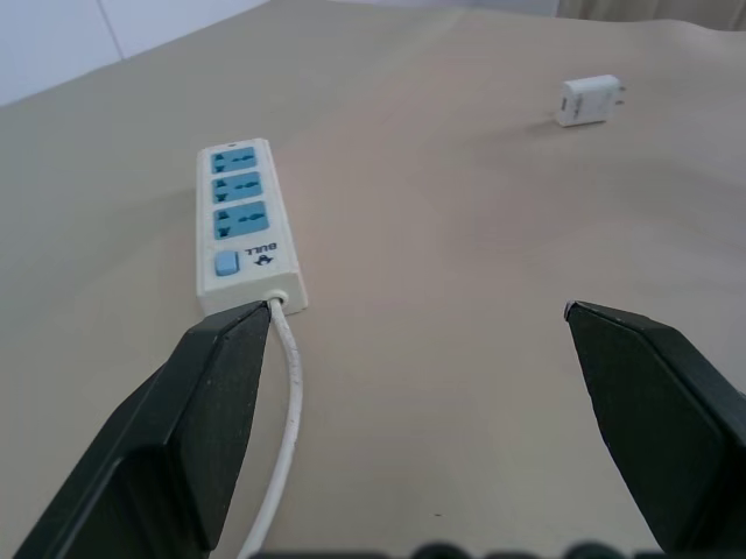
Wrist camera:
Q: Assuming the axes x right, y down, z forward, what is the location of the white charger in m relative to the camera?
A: (0.195, -0.163, 0.410)
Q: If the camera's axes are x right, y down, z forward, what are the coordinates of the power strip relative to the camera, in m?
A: (-0.077, -0.033, 0.274)
